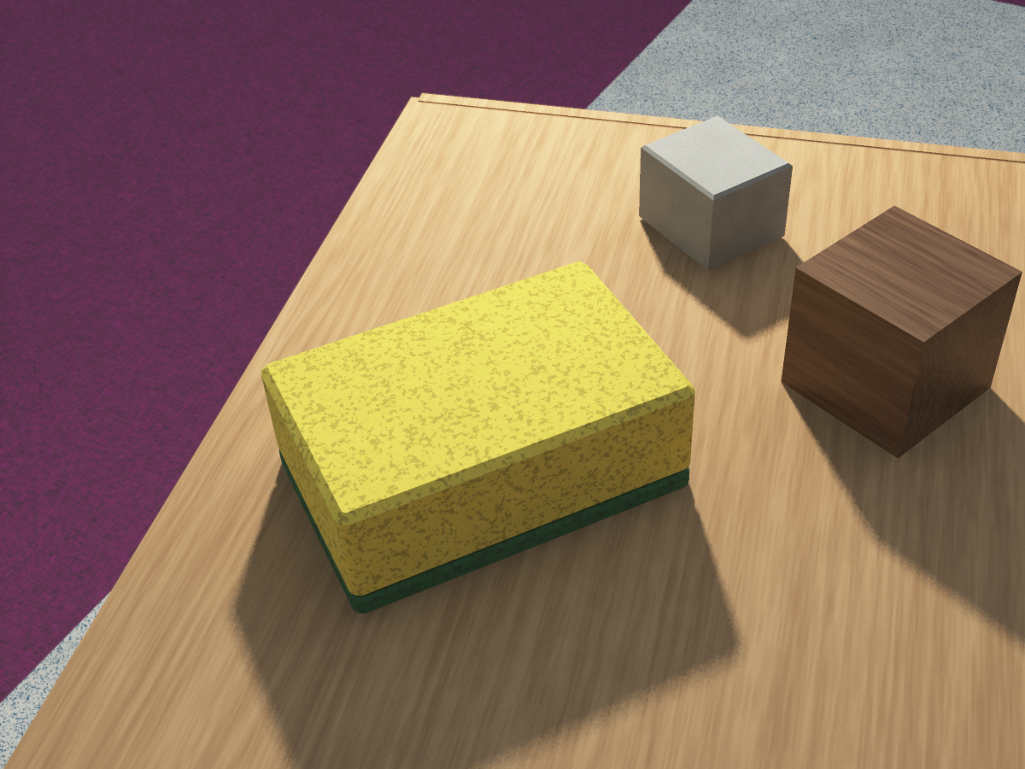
Compute the norm of the vector from the sponge near (x=477, y=431) to the block near (x=897, y=328). Answer in cm. Roughly is fine. Don't use digits.
eleven centimetres

Point (x=382, y=320): how much farther than the block near (x=897, y=328) (cm)? Roughly is fine. Don't use digits.
eight centimetres

Is point (x=1014, y=736) more distant from the camera than 65 centimetres? (yes/no)
no

